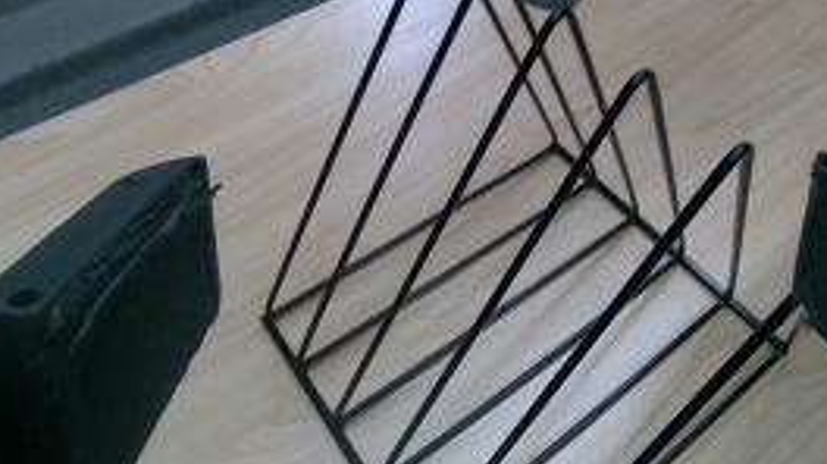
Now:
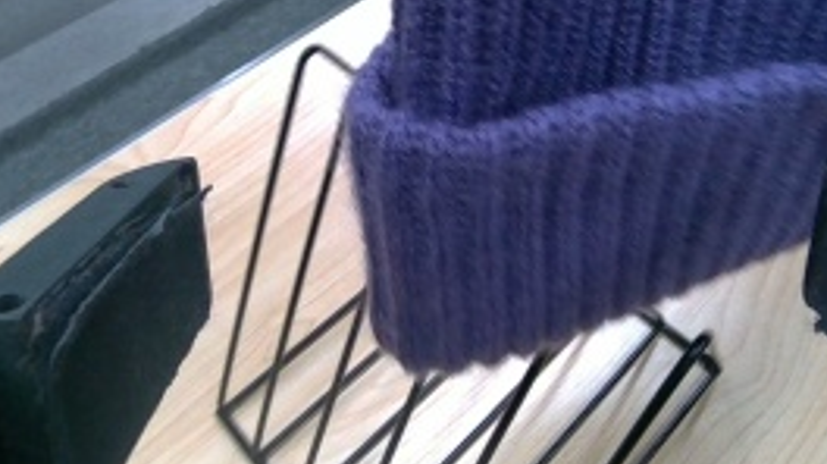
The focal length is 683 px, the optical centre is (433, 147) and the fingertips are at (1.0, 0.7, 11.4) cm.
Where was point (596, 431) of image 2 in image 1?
[655, 389]
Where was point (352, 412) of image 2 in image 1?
[400, 337]
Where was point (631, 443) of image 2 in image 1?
[692, 409]
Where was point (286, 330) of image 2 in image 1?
[352, 242]
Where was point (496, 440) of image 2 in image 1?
[555, 385]
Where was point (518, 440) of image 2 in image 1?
[573, 388]
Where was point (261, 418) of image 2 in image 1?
[310, 328]
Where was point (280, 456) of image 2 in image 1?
[323, 368]
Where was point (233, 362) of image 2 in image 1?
[287, 269]
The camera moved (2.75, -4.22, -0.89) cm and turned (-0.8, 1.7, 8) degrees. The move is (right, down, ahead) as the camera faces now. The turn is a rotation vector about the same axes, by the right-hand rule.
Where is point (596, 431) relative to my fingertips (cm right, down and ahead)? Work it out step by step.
In image 1: (655, 389)
Lens distortion: small
With the camera's turn undone = (655, 389) rotated by (0.8, -1.7, -8) degrees = (662, 345)
Parallax in y = 345 - 431 = -86 px
Pixels from centre = 345 - 147 = 198 px
Depth = (focal length * move down - pixels from centre * move ahead) / parallax = (683 * (-4.22) - 198 * (-0.89)) / (-86) = (-2882.26 - (-176.22)) / (-86) = -2706.04 / (-86) = 31.5 cm
Right of the camera = (x - centre x) * depth / focal length = (596 - 433) * 31.5 / 683 = 7.5 cm
Down from the camera = (y - centre y) * depth / focal length = (431 - 147) * 31.5 / 683 = 13.1 cm
From the fingertips = (right, down, depth) - fingertips = (7.5, 13.1, 31.5) - (1.0, 0.7, 11.4) = (6.5, 12.4, 20.1) cm
Between the fingers? no
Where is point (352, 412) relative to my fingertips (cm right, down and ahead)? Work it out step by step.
In image 1: (400, 337)
Lens distortion: small
With the camera's turn undone = (400, 337) rotated by (0.8, -1.7, -8) degrees = (406, 331)
Parallax in y = 331 - 412 = -81 px
Pixels from centre = 331 - 147 = 184 px
Depth = (focal length * move down - pixels from centre * move ahead) / parallax = (683 * (-4.22) - 184 * (-0.89)) / (-81) = (-2882.26 - (-163.76)) / (-81) = -2718.5 / (-81) = 33.6 cm
Right of the camera = (x - centre x) * depth / focal length = (352 - 433) * 33.6 / 683 = -4.0 cm
Down from the camera = (y - centre y) * depth / focal length = (412 - 147) * 33.6 / 683 = 13.0 cm
From the fingertips = (right, down, depth) - fingertips = (-4.0, 13.0, 33.6) - (1.0, 0.7, 11.4) = (-5.0, 12.3, 22.2) cm
Between the fingers? no
